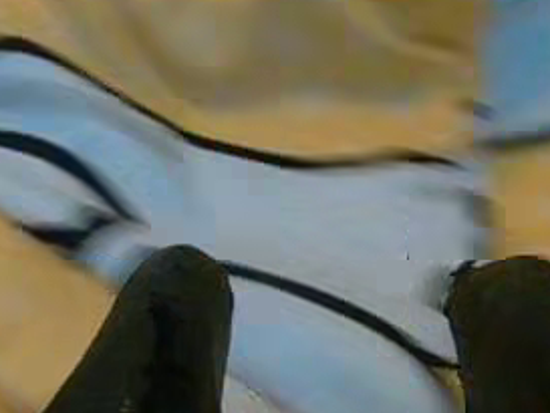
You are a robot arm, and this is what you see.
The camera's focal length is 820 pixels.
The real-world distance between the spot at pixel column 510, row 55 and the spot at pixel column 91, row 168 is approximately 17.3 cm.
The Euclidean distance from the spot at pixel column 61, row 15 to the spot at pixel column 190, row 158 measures 6.5 cm.
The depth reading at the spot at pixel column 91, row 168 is 23.9 cm.
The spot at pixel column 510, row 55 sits 31.7 cm from the camera.
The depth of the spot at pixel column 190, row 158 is 25.5 cm.
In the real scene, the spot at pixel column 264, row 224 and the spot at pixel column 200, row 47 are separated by 6.8 cm, point to point.
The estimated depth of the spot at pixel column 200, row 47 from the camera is 26.8 cm.
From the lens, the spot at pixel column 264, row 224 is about 23.9 cm away.
